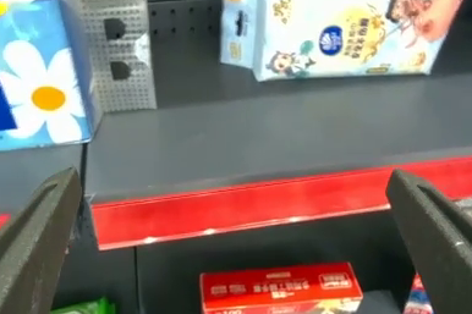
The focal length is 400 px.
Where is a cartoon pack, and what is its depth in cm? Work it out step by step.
Position in the image: (346, 23)
Edge pixels: (223, 26), (449, 26)
Apparent size = 449 - 223 = 226 px
Actual size ≈ 24.5 cm
Distance = focal length * actual size / apparent size = 400 * 24.5 / 226 = 43.4 cm
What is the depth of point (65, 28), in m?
0.314
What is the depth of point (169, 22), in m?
0.540
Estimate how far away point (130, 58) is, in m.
0.385
